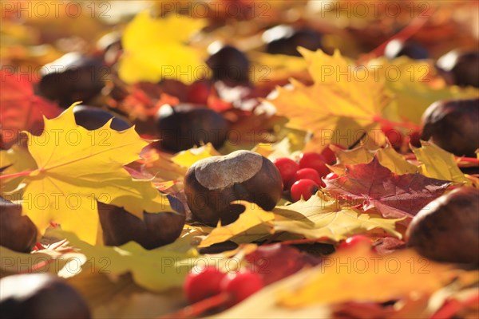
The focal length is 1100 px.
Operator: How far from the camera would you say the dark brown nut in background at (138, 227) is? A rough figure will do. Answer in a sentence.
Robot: In this image, the depth of the dark brown nut in background at (138, 227) is roughly 359 mm.
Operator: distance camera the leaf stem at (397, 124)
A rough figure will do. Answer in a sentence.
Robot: The camera sees the leaf stem at (397, 124) at a depth of 457 mm.
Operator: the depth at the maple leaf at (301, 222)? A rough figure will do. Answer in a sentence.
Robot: From the lens, the maple leaf at (301, 222) is about 358 mm away.
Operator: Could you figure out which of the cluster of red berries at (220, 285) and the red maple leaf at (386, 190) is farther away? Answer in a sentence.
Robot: Of the cluster of red berries at (220, 285) and the red maple leaf at (386, 190), the one sitting further away is the red maple leaf.
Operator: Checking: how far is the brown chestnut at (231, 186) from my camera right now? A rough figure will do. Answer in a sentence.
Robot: From the viewpoint of this photo, the brown chestnut at (231, 186) is 379 mm away.
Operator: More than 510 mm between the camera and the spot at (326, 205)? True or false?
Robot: False.
